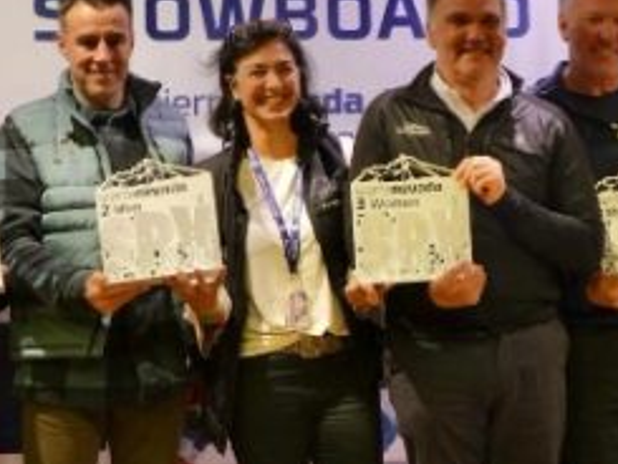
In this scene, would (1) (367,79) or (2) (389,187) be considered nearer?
(2) (389,187)

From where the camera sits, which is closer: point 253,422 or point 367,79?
point 253,422

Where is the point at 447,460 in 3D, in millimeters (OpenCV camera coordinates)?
(256, 421, 2480)

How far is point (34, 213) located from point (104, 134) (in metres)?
0.20

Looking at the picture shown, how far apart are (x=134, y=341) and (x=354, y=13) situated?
3.29 ft

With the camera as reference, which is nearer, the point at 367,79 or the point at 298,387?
the point at 298,387

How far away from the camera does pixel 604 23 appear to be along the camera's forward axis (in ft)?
8.78

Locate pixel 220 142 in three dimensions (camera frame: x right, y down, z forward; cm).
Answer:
(-20, -20, 307)

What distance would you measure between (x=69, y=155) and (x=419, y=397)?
0.84 meters

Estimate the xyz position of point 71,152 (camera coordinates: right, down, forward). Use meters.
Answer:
(-0.46, -0.16, 2.70)

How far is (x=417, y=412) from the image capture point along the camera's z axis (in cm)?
248

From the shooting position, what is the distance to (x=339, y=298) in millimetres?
2578

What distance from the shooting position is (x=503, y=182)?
241 centimetres

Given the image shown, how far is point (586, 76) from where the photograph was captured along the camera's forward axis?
2.75m

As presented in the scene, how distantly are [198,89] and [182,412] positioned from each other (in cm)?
83

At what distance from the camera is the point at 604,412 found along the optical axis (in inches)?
104

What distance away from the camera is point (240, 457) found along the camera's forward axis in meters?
2.60

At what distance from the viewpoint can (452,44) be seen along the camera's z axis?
100 inches

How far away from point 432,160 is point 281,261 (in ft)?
1.15

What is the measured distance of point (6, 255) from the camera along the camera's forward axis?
262 cm

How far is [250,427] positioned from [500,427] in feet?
1.54
